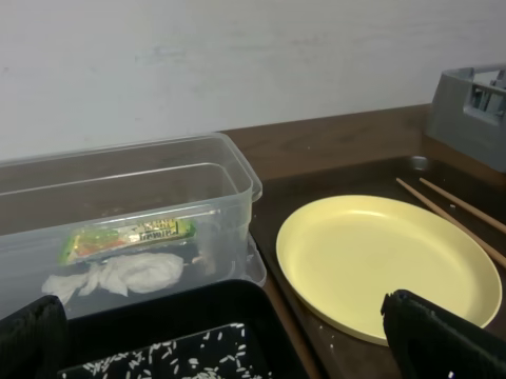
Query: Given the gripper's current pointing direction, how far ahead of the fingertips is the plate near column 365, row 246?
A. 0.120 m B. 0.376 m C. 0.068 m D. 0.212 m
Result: D.
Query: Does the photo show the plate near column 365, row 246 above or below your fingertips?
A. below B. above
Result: B.
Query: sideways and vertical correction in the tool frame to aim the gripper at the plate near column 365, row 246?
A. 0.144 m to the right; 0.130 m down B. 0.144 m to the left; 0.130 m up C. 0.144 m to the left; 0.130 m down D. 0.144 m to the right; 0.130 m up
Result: A.
